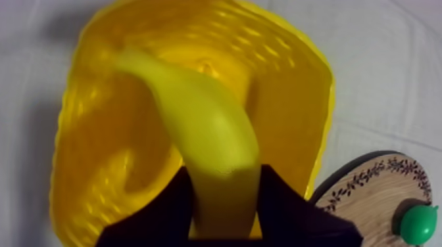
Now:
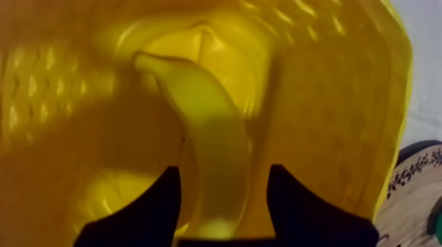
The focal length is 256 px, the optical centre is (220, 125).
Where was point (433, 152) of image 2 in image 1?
[389, 160]
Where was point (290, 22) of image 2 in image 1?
[264, 60]
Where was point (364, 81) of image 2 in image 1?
[306, 98]
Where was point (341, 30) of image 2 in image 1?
[294, 65]
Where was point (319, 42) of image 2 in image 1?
[282, 73]
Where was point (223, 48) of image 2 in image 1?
[218, 76]
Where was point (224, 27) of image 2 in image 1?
[219, 62]
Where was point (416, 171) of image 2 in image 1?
[373, 174]
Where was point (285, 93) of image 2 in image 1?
[259, 108]
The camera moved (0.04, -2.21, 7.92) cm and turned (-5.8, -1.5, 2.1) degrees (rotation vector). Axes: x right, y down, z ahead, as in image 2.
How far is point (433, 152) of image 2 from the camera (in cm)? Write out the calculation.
Match in image 1: (389, 160)
Lens distortion: too large to triangulate
Depth by eye ≈ 21.9 cm
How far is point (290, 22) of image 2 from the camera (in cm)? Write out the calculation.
Match in image 1: (264, 60)
Lens distortion: too large to triangulate
Depth by eye ≈ 14.7 cm
